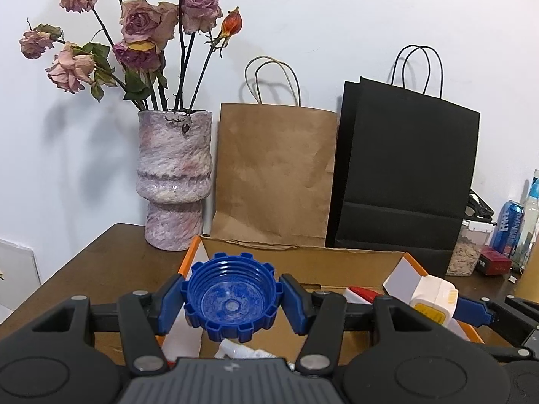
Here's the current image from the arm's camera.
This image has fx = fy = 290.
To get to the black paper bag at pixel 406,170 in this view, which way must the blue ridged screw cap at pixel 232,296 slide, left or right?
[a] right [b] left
[a] right
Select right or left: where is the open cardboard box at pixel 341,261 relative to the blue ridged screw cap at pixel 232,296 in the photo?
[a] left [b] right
[b] right
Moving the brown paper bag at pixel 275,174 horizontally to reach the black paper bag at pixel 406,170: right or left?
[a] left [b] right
[b] right
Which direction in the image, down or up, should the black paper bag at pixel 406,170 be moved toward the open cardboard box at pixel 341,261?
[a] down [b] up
[a] down
